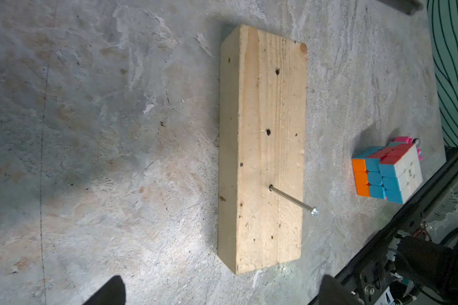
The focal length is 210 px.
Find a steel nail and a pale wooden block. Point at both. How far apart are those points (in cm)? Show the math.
Steel nail: pixel (291, 199), depth ≈ 17.0 cm
Pale wooden block: pixel (263, 147), depth ≈ 18.9 cm
Gap across the image ≈ 4.5 cm
Depth gap = 18.9 − 17.0 = 1.9 cm
Straight-line distance = √(gap across the image² + depth gap²) = √(4.5² + 1.9²) = 4.9 cm
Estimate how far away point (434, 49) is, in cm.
44.1
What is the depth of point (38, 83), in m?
0.152
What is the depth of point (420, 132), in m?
0.394
